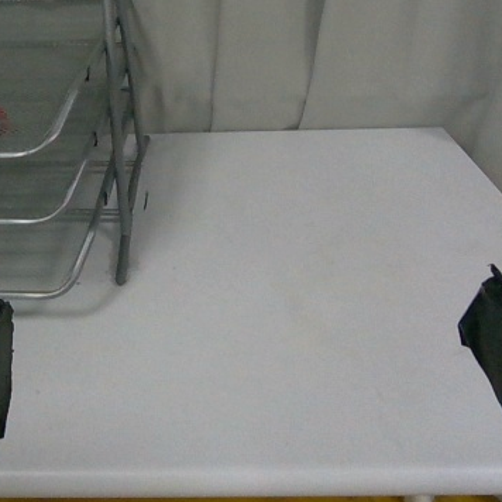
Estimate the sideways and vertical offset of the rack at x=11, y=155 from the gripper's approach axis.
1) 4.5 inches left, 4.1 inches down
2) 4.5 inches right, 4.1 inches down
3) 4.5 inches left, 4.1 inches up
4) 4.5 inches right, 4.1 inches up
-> 1
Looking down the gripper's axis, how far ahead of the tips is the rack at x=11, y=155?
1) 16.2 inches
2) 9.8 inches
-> 2
